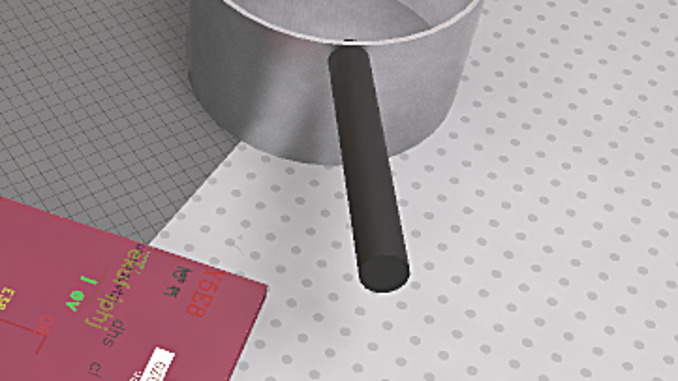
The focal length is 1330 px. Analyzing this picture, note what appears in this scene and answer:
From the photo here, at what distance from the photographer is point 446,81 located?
0.758 meters

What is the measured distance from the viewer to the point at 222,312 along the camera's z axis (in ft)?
2.208

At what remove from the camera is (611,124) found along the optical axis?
2.679 ft

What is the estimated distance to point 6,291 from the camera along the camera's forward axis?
663 millimetres

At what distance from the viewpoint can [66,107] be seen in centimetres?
77.4

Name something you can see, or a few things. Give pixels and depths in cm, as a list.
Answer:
- book (70, 331): 65.3 cm
